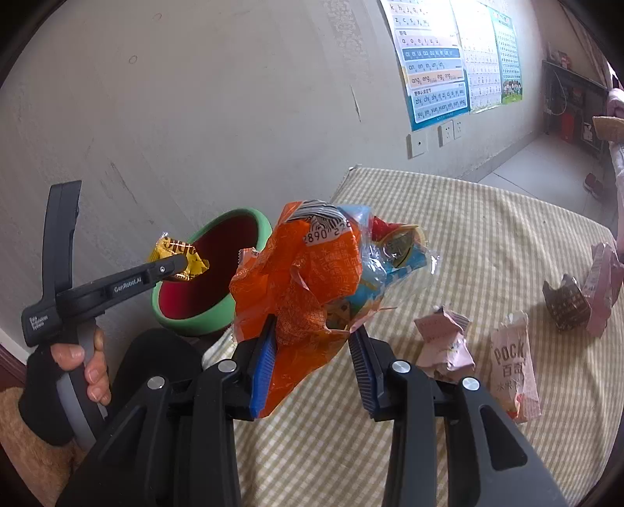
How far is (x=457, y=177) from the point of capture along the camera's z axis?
872mm

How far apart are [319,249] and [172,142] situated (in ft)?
1.596

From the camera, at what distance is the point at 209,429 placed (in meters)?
0.047

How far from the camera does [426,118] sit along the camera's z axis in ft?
2.057

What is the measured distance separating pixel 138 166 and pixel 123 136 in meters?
0.080

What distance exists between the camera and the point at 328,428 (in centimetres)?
17.6

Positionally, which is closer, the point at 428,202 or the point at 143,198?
the point at 428,202

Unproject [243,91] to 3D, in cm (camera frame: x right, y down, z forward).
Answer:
(-14.4, -36.1, 39.6)

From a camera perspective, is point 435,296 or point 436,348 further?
point 435,296

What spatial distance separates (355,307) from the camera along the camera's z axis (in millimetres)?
100

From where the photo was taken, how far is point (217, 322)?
28.0 cm

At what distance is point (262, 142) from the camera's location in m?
0.495

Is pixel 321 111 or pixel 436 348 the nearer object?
pixel 436 348

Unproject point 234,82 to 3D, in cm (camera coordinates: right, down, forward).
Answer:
(-16.1, -37.3, 37.4)

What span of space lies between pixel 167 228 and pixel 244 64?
1.376 ft

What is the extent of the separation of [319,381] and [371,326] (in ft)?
0.247

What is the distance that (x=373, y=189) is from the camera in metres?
0.379

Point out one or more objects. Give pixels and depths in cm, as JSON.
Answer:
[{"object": "orange bag", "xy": [300, 296], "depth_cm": 9.9}, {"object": "desk", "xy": [488, 234], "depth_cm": 25.1}]
